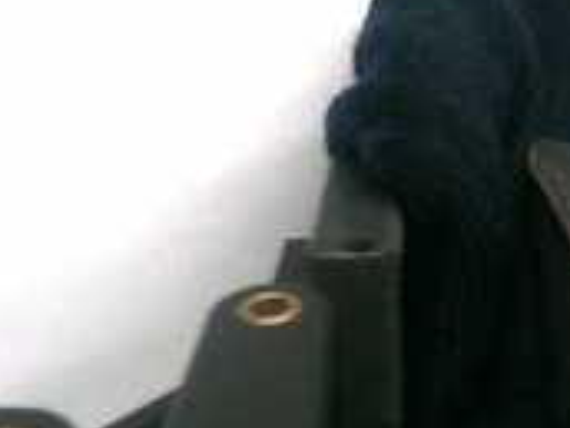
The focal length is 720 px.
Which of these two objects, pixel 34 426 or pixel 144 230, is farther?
pixel 144 230

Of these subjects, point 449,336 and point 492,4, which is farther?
point 492,4

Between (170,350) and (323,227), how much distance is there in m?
0.043

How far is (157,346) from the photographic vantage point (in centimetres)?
11.7

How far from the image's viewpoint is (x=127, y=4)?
0.143 m

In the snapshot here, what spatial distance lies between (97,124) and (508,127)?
70mm

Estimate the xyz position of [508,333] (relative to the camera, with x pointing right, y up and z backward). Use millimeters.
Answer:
(29, -15, -89)

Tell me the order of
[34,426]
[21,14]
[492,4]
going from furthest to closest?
[21,14], [492,4], [34,426]

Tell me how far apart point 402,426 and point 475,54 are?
0.182ft

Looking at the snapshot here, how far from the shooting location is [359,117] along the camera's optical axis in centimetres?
10.1

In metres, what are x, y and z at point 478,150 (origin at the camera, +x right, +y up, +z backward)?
(0.026, 0.008, -0.093)

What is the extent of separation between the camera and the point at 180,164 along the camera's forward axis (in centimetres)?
12.9

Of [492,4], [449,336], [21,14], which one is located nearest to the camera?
[449,336]

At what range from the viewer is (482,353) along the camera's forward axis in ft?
0.285

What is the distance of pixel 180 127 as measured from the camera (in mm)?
132

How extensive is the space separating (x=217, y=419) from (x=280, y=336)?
1.2cm

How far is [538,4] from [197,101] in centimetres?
6.2

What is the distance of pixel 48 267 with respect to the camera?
121mm

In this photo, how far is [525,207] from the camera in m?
0.097

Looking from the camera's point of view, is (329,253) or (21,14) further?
(21,14)

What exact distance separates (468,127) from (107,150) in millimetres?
64

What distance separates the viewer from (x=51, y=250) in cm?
12.2

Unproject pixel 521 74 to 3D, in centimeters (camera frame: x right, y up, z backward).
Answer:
(3.8, 2.2, -11.1)
